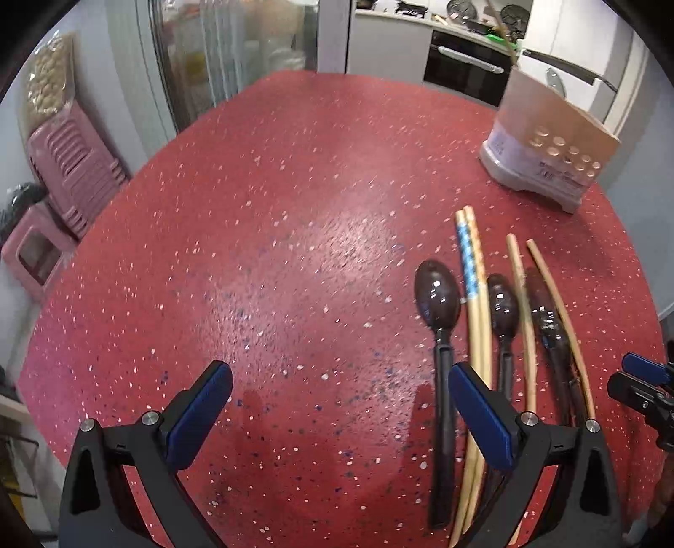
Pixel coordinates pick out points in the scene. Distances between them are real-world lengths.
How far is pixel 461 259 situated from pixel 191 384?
0.548ft

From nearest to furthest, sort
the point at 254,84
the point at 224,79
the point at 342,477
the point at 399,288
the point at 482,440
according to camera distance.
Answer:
the point at 482,440 → the point at 342,477 → the point at 399,288 → the point at 254,84 → the point at 224,79

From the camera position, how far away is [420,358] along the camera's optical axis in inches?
4.64

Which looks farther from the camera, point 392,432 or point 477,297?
point 477,297

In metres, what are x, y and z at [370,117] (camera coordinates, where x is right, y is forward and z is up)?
(0.036, 0.252, 0.196)

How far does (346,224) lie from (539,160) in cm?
20.5

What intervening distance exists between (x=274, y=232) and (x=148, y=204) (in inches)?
5.00

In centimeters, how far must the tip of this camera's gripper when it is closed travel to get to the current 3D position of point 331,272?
4.4

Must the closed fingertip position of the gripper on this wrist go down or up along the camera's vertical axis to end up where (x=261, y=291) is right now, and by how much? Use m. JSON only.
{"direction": "up", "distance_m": 0.033}

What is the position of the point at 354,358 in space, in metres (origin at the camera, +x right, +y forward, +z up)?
(0.007, 0.117, -0.032)

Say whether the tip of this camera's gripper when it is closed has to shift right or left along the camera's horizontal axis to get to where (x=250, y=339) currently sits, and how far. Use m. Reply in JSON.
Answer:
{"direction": "left", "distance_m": 0.042}

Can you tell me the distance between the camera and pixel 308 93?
11.61 inches

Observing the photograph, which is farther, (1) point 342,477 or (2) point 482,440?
(1) point 342,477

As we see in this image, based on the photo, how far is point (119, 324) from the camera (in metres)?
0.11

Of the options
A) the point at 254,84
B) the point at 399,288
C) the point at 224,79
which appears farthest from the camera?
the point at 224,79

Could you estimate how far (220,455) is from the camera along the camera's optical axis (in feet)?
0.29

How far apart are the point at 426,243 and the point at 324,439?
0.12m

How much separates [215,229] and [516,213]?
0.783 feet

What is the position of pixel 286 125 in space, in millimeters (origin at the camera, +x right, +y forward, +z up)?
(-56, 231, 171)

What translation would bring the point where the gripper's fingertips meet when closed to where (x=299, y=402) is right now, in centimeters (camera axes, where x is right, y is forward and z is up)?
(-1.7, -2.6, -1.5)

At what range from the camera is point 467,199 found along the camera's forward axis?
18.3 centimetres

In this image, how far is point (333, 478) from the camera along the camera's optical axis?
0.09 m

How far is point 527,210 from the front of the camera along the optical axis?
0.615 ft

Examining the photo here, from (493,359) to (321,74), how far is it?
527mm

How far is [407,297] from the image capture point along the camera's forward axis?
0.441ft

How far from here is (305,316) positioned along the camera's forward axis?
0.13 metres

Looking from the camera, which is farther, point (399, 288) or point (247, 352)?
point (399, 288)
